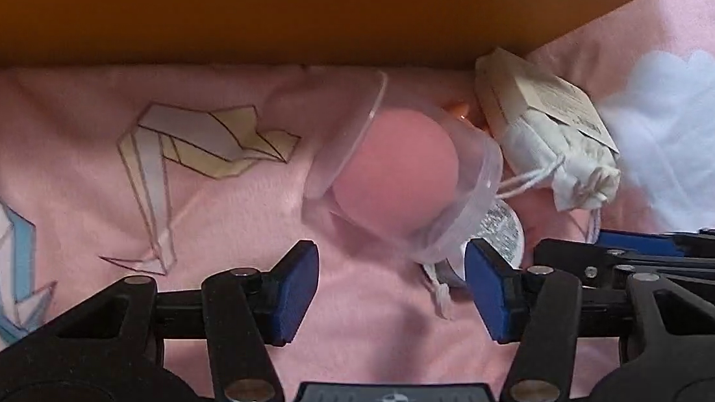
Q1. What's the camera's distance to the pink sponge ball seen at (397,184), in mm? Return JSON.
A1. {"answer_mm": 187}

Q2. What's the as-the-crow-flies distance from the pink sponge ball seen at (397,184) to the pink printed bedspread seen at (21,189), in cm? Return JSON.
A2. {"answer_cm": 14.7}

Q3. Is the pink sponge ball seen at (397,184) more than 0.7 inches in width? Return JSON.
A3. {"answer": true}

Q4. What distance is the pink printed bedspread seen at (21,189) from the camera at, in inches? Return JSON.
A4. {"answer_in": 5.5}

